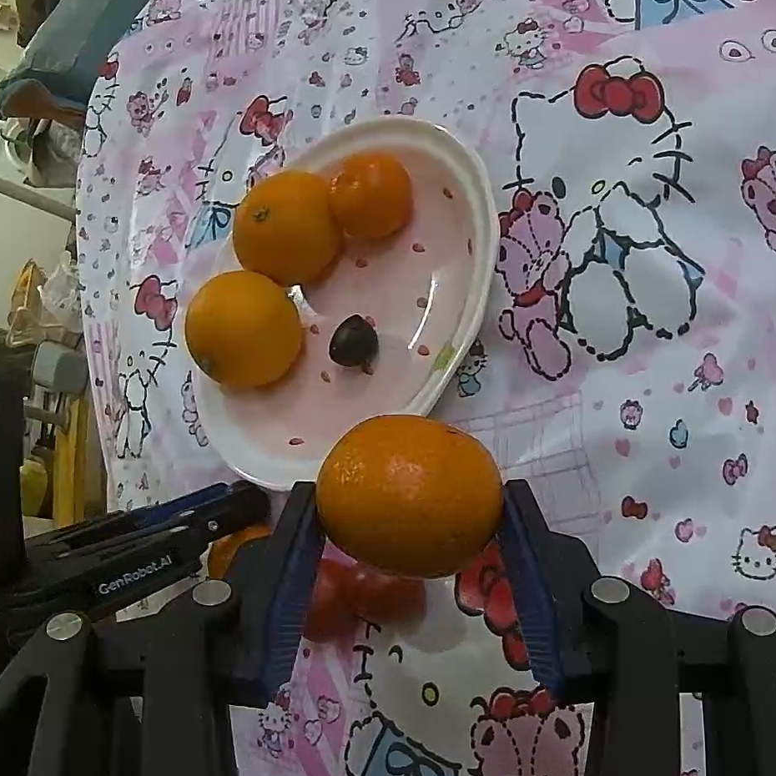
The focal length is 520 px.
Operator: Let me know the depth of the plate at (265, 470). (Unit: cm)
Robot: 23.0cm.
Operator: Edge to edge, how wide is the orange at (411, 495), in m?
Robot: Close to 0.040m.
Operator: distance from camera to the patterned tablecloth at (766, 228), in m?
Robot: Its depth is about 0.150m.
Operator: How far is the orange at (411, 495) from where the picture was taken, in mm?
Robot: Around 98mm.
